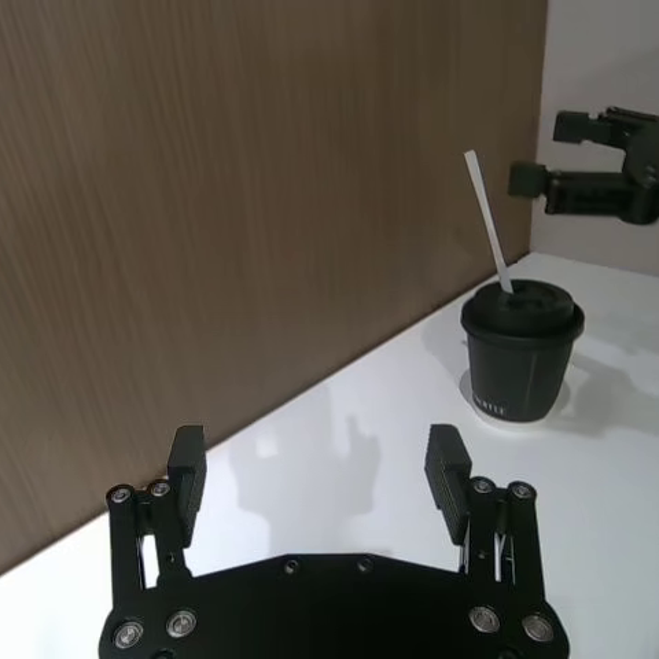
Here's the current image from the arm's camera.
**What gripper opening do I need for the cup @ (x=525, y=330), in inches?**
2.8 in

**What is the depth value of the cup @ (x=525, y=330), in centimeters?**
38.4 cm

